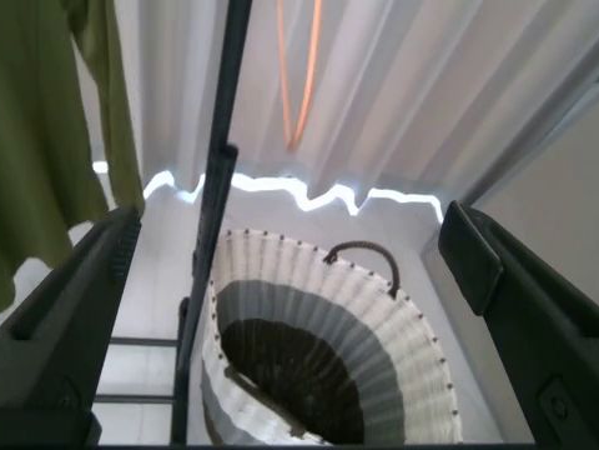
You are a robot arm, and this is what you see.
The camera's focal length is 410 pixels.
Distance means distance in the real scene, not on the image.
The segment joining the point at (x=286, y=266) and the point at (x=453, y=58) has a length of 0.796 m.
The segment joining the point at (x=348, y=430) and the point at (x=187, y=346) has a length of 0.415 m.
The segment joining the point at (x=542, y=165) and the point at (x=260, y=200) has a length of 0.885 m.
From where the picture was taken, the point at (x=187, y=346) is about 0.860 m away.
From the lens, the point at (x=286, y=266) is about 0.850 m away.
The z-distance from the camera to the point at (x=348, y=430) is 0.930 m.
